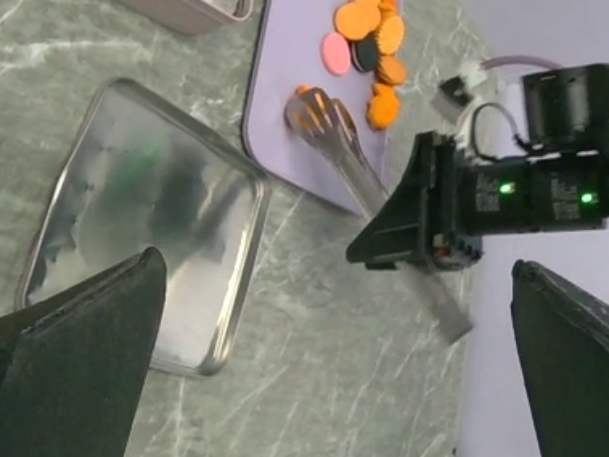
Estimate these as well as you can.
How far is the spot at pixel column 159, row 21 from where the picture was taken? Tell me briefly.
Estimated at 49.0 cm.
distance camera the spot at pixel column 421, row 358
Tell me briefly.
Somewhere near 81.4 cm.
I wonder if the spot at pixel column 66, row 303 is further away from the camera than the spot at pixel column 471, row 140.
nope
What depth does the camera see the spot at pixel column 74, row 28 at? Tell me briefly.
Somewhere near 43.9 cm.
